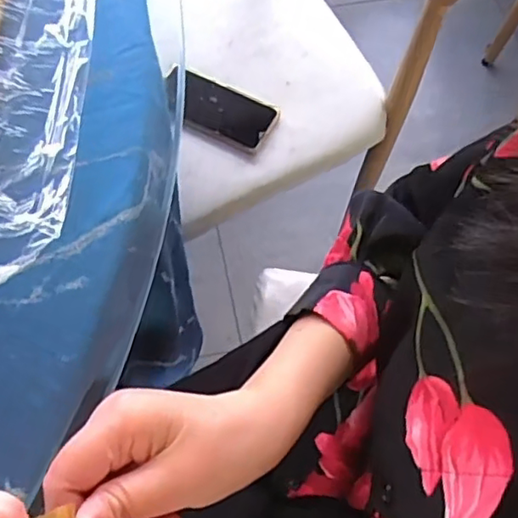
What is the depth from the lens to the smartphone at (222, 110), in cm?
77.6
